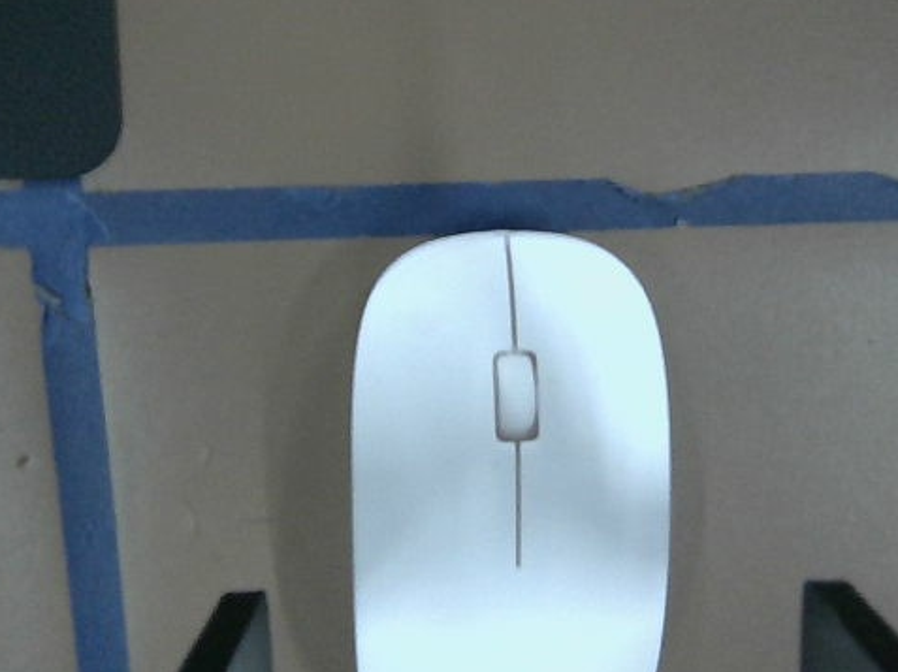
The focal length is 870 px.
which direction should the robot hand go, and how much, to face the mouse at pixel (x=513, y=407) straight on
Measure in cm. No need to be exact. Just the number. Use signs: + is right and down.
Answer:
[0, -4]
Range to the mouse at pixel (x=513, y=407)? Measure in cm. No need to be exact. Just the number.
Answer:
15
